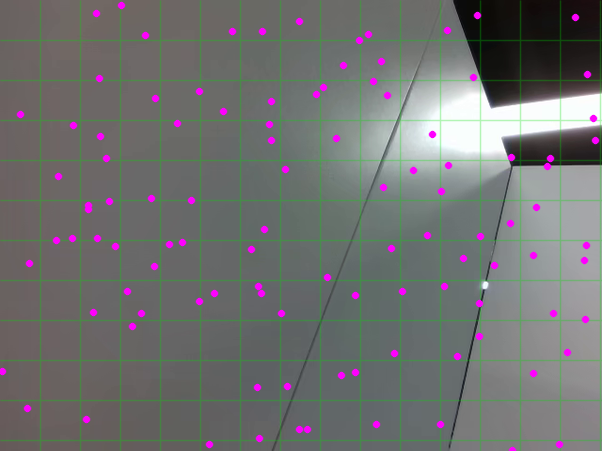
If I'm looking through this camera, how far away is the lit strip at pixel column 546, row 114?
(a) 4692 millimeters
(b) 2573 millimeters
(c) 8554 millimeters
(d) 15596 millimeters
b
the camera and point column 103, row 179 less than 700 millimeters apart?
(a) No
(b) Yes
b
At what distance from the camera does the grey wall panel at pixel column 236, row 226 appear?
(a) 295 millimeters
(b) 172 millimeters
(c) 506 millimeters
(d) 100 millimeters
c
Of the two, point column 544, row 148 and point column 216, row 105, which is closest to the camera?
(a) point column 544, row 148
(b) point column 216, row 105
b
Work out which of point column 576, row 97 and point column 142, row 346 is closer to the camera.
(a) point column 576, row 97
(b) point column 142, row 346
b
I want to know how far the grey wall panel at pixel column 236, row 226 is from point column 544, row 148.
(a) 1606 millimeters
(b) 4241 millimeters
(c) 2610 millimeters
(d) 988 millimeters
c
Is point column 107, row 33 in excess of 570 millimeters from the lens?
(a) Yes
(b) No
b
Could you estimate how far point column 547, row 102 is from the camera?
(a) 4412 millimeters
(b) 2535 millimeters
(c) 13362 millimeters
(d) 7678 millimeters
b
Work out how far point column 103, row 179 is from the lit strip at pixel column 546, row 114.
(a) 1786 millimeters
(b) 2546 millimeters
b
